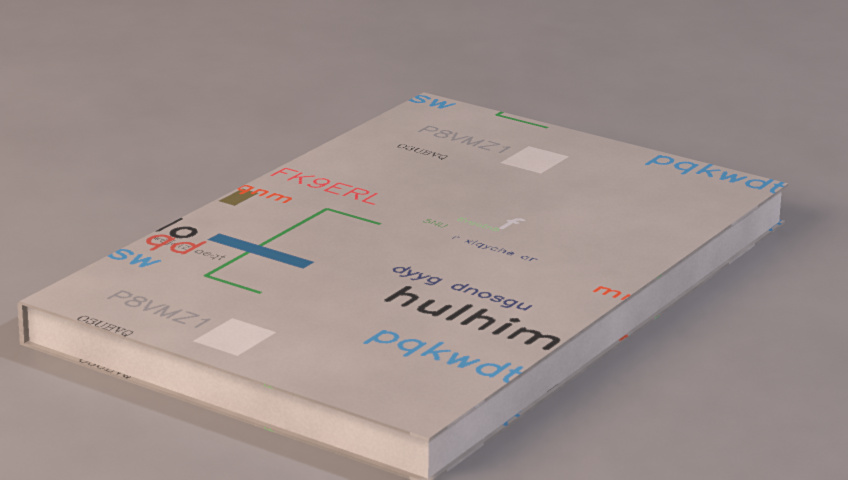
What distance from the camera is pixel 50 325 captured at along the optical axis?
0.807 m

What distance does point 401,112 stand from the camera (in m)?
0.967

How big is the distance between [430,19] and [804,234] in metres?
0.271

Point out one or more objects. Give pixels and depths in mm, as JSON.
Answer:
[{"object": "book", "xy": [407, 280], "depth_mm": 826}]

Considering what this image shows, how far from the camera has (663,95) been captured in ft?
3.390

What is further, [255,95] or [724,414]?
[255,95]

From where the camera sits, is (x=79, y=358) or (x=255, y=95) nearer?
(x=79, y=358)

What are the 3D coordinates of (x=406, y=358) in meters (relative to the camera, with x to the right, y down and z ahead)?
(-0.005, 0.037, 0.774)

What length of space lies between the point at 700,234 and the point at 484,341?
115mm

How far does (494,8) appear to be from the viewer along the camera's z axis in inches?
44.60

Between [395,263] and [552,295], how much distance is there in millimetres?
57

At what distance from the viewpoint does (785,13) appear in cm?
113.2

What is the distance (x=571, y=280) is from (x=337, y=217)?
94mm

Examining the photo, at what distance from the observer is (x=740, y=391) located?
2.595 feet

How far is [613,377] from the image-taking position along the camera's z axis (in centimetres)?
79.9

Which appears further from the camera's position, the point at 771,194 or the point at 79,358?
the point at 771,194

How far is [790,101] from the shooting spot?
1.029 metres

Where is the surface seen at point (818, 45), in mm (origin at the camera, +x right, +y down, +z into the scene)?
(174, -86, 1092)
